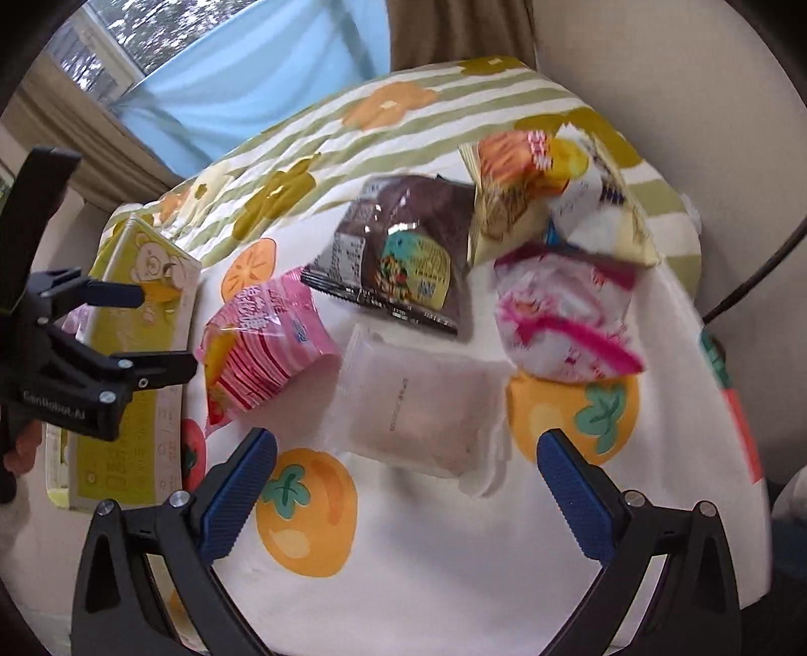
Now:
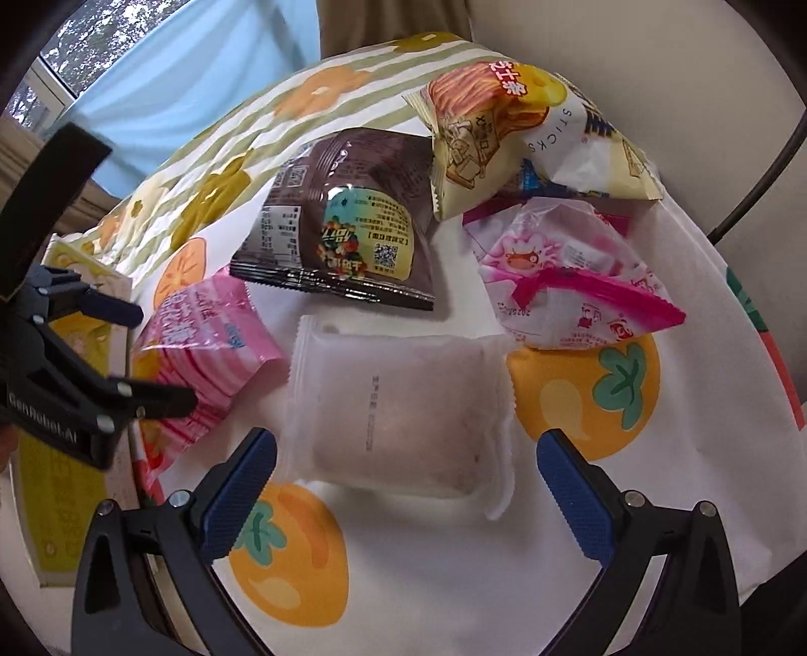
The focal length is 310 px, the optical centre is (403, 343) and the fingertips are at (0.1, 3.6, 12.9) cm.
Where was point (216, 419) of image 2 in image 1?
[270, 394]
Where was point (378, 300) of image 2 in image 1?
[417, 321]
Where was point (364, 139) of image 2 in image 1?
[420, 189]
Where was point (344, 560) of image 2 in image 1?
[354, 520]
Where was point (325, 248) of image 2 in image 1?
[381, 275]
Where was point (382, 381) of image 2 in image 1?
[409, 382]
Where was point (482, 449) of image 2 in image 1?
[474, 445]
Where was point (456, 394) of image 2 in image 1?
[461, 401]
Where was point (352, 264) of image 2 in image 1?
[400, 291]
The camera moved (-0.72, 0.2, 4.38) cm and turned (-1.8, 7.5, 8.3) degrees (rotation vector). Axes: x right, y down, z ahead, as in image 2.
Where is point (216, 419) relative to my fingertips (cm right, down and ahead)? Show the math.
In image 1: (270, 394)
Lens distortion: too large to triangulate
Depth ≈ 15.8 cm
Right of the camera ≈ -11.3 cm
Down from the camera ≈ 4.6 cm
From the fingertips = (right, down, depth) − fingertips = (-11.3, 4.6, 15.8) − (0.1, 3.6, 12.9) = (-11.4, 1.0, 2.9) cm
Between the fingers? no
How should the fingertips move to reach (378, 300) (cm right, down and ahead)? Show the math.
In image 1: (417, 321)
Lens distortion: too large to triangulate
Depth ≈ 14.8 cm
Right of the camera = (x − centre x) × depth / focal length = (378 − 403) × 14.8 / 310 = -1.2 cm
Down from the camera = (y − centre y) × depth / focal length = (300 − 343) × 14.8 / 310 = -2.1 cm
From the fingertips = (right, down, depth) − fingertips = (-1.2, -2.1, 14.8) − (0.1, 3.6, 12.9) = (-1.3, -5.7, 1.9) cm
Between the fingers? no
